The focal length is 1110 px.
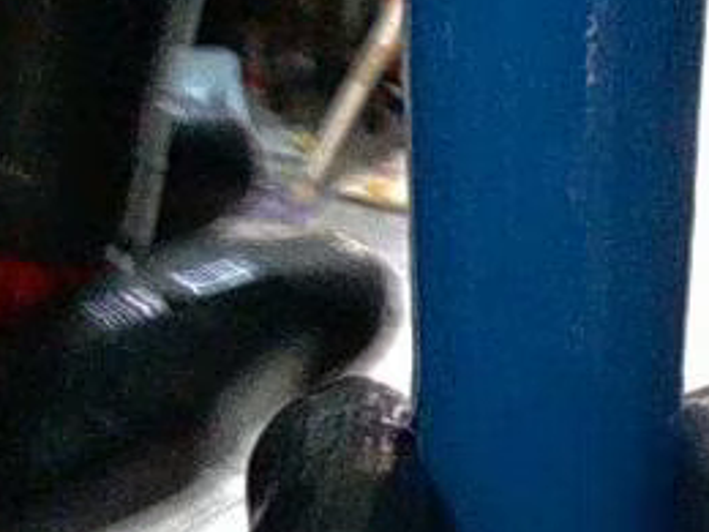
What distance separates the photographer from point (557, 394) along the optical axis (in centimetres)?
7.4

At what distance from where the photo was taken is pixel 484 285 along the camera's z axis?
0.243 feet

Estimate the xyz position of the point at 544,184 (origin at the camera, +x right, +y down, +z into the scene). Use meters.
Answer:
(0.012, -0.005, 0.072)

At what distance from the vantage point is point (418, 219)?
0.077 m

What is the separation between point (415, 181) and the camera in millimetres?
77

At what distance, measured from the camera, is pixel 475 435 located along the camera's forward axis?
0.252ft

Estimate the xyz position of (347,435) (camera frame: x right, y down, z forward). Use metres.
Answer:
(0.000, 0.012, 0.081)

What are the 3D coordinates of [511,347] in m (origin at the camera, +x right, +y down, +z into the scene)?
(0.011, 0.006, 0.074)

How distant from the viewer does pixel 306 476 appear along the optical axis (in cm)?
7.7

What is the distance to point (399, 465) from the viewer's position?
3.13 inches

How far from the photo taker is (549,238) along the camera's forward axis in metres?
0.072

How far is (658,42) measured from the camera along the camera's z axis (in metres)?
0.070
